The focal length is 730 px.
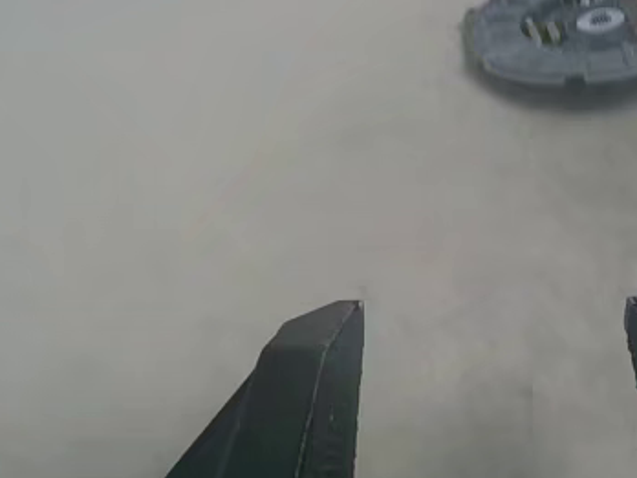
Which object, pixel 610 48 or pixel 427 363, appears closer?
pixel 427 363

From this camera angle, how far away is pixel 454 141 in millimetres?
203

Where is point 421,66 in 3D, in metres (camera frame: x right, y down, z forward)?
(0.033, -0.055, 0.232)

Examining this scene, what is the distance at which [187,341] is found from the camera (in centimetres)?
16.3

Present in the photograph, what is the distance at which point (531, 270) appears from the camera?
0.164 meters

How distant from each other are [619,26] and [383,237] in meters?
0.102

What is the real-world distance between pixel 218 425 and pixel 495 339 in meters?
0.093

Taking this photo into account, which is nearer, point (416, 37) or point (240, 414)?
point (240, 414)

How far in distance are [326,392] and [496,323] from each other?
86mm

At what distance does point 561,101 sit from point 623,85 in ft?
0.074

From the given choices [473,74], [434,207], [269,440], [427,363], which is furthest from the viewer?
[473,74]

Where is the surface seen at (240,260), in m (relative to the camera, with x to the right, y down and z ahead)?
(-0.018, 0.005, 0.179)

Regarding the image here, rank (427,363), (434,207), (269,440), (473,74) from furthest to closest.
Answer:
(473,74) > (434,207) > (427,363) > (269,440)

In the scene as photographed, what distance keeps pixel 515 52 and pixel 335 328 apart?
151 mm

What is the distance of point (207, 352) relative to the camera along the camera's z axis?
16.1 centimetres

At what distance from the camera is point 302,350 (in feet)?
0.263

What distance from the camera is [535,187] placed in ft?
0.604

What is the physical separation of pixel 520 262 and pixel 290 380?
104 mm

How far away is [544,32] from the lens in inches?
8.56

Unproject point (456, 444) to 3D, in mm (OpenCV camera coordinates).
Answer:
(26, 39, 136)

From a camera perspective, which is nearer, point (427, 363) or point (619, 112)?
point (427, 363)

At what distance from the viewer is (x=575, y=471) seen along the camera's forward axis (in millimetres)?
129

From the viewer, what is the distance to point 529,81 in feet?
0.671
